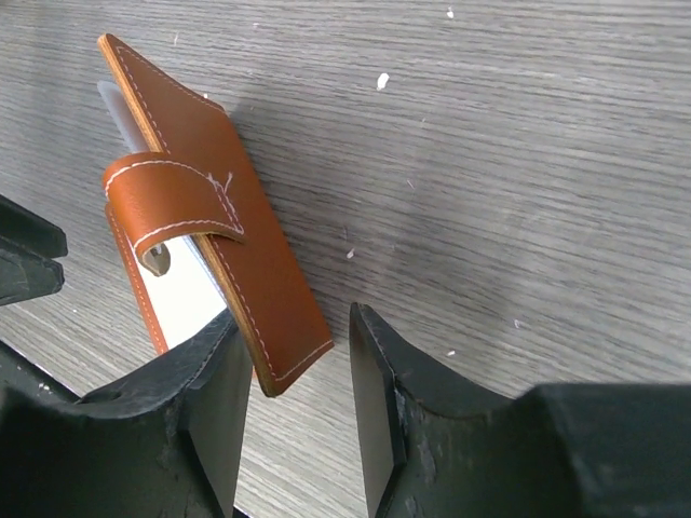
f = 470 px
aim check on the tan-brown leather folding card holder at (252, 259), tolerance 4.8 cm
yes

